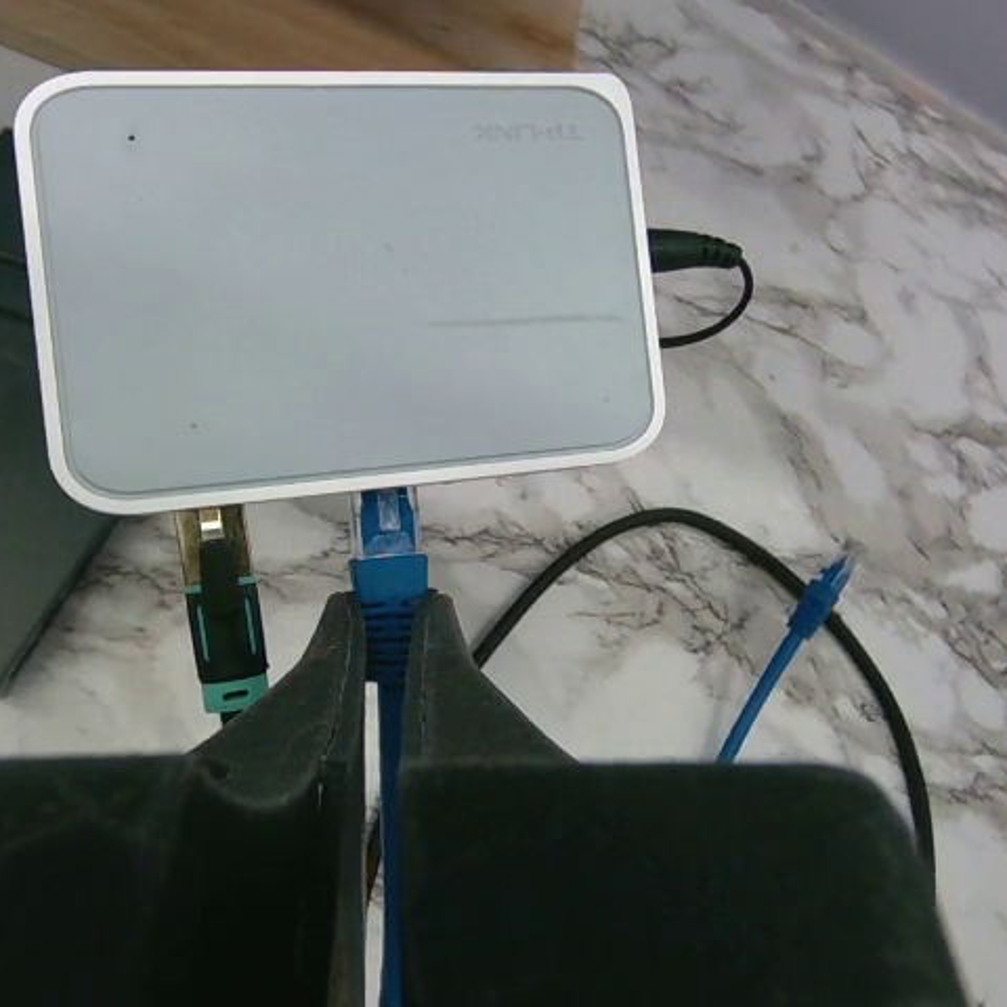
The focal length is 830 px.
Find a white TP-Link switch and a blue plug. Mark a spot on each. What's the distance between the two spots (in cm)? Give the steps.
White TP-Link switch: pixel (355, 284), depth: about 13.7 cm
Blue plug: pixel (389, 550), depth: about 14.3 cm
Offset across the image: about 4.5 cm
Depth offset = 14.3 - 13.7 = 0.6 cm
Straight-line distance = sqrt(offset across the image^2 + depth offset^2) = sqrt(4.5^2 + 0.6^2) = 4.5 cm
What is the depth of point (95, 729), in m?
0.255
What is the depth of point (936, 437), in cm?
43.2
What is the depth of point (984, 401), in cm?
45.4
